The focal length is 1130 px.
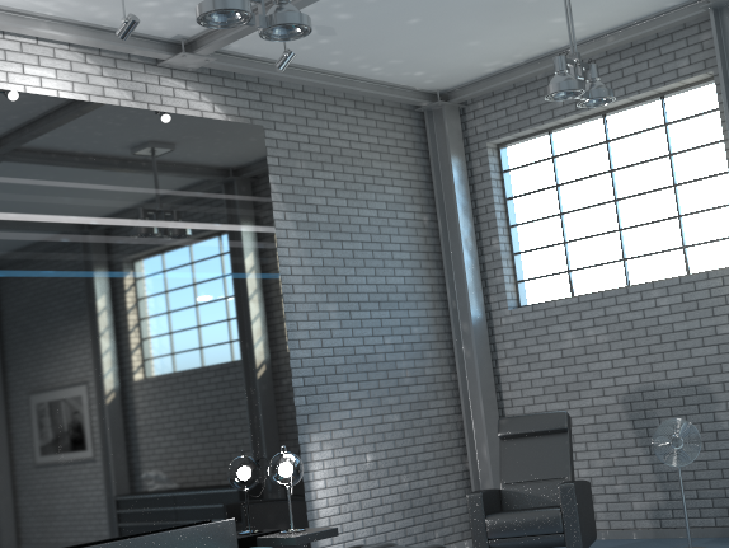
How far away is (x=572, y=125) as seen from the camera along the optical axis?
31.4 ft

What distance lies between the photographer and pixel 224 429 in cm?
782

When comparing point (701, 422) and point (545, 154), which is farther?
point (545, 154)

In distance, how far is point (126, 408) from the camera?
7.29 metres

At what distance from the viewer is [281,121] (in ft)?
29.3

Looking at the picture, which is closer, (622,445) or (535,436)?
(535,436)

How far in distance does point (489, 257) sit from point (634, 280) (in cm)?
137

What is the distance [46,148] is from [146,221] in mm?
831

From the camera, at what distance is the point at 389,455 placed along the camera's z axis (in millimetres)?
9159

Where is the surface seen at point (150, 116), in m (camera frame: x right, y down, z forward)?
(-1.47, -1.08, 7.85)

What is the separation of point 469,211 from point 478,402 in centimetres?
168

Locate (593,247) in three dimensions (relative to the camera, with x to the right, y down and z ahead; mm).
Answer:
(1934, -224, 9442)

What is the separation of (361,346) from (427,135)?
7.01 ft

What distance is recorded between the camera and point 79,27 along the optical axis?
24.6ft

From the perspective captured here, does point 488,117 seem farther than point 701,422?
Yes

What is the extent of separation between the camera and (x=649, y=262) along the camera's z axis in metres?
9.08

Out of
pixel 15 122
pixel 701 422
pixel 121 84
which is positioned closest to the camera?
pixel 15 122

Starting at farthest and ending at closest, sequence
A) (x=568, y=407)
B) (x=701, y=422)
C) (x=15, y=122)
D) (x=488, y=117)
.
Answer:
(x=488, y=117) > (x=568, y=407) > (x=701, y=422) > (x=15, y=122)

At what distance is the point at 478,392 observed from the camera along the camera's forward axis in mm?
9771

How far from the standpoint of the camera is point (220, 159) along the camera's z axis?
823 centimetres

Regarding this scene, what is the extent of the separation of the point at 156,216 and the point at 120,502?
1.93 meters

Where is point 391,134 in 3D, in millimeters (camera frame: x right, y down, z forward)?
(241, -1219, 9875)

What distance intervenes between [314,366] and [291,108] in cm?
207
